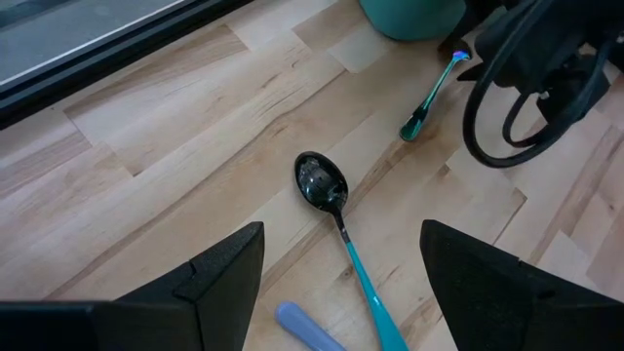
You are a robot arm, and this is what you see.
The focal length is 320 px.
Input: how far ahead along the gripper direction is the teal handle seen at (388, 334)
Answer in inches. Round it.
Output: Approx. 4 in.
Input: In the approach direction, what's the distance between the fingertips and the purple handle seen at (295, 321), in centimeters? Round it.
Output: Approx. 9 cm.
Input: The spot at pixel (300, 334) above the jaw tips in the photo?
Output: No.
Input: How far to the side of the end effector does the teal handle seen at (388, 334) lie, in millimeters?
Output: 49 mm to the right.
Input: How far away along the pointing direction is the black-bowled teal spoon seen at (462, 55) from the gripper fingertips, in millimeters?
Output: Approx. 303 mm.
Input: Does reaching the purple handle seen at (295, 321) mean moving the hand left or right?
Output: Left.
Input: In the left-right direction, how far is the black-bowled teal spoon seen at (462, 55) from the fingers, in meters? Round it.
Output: 0.16 m to the right.
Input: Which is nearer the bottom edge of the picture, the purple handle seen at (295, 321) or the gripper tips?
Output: The purple handle seen at (295, 321).
